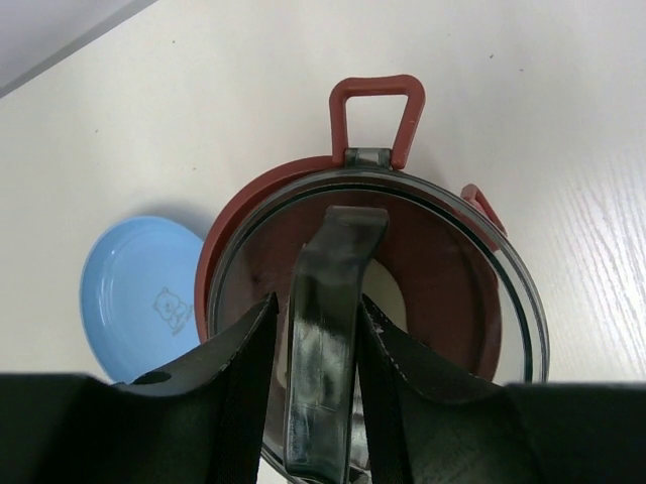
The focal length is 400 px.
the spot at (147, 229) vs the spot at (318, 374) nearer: the spot at (318, 374)
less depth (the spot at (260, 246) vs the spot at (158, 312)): the spot at (260, 246)
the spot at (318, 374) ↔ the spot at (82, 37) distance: 48.1 centimetres
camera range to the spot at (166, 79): 38.7 centimetres
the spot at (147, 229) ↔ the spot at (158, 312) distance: 8.9 centimetres
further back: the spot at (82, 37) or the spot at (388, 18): the spot at (82, 37)
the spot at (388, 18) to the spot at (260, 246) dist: 23.9 centimetres
